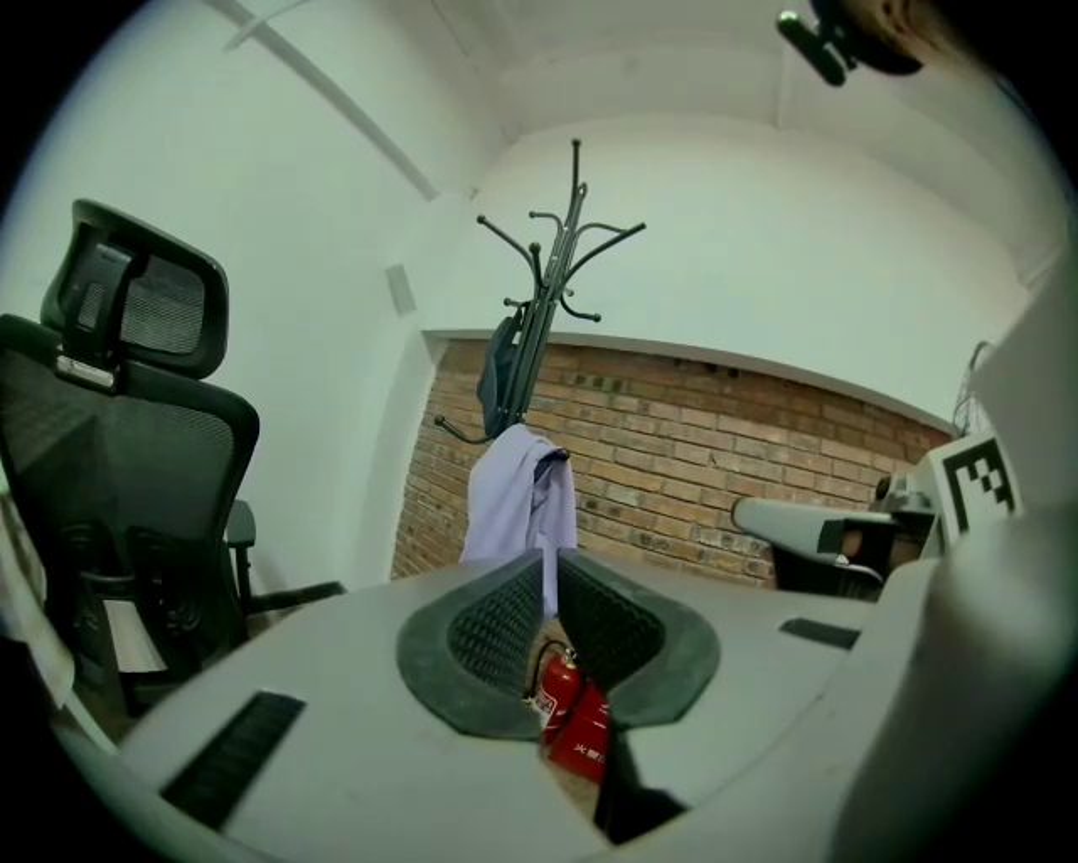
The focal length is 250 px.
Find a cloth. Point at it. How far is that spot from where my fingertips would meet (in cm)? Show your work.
Where the fingertips would meet: at (559, 545), depth ≈ 11.0 cm
Cloth: at (517, 513), depth ≈ 36.4 cm
Ahead = object depth − fingertip depth = 36.4 − 11.0 = 25.4 cm
Right of the fingertips ≈ -4.3 cm
Down from the fingertips ≈ 7.2 cm
Distance = √(ahead² + right² + down²) = √(25.4² + (-4.3)² + 7.2²) = 26.7 cm
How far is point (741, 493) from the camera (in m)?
0.63
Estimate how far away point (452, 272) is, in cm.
106.7
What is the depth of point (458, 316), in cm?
98.1
